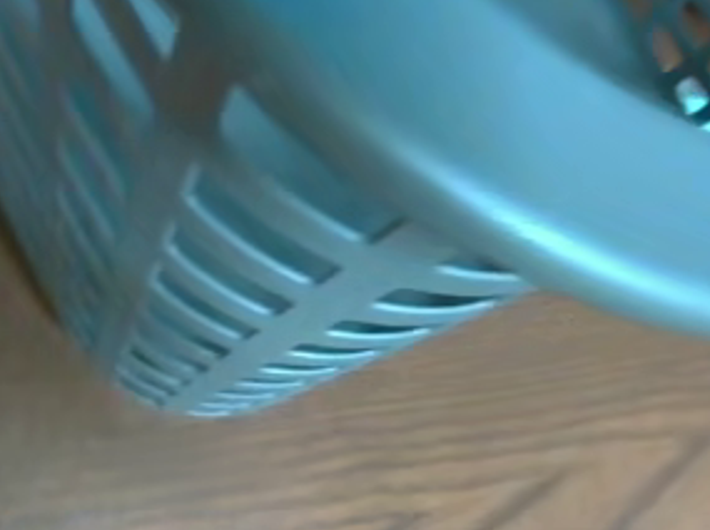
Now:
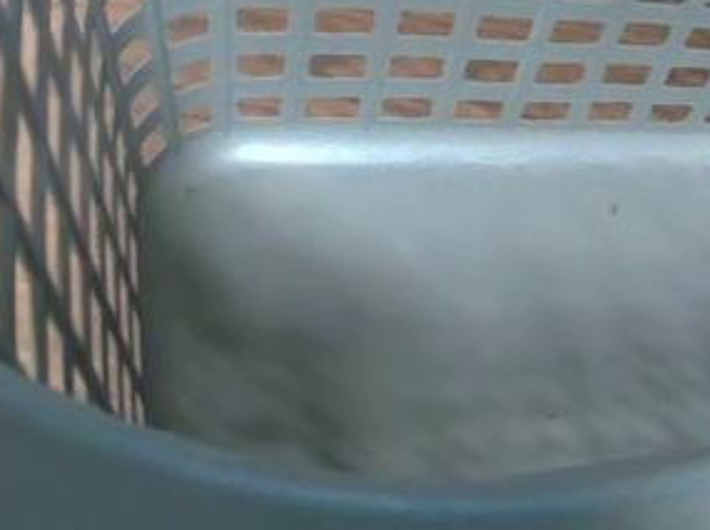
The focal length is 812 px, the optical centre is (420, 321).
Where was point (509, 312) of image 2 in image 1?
out of view
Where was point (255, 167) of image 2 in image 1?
out of view
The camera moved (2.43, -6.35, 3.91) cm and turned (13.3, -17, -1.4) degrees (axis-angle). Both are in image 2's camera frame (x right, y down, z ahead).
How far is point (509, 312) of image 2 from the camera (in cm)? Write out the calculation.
Match in image 1: out of view, so can't triangulate
Depth: about 37.0 cm
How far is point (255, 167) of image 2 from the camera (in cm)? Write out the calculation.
Match in image 1: out of view, so can't triangulate
Depth: about 37.5 cm
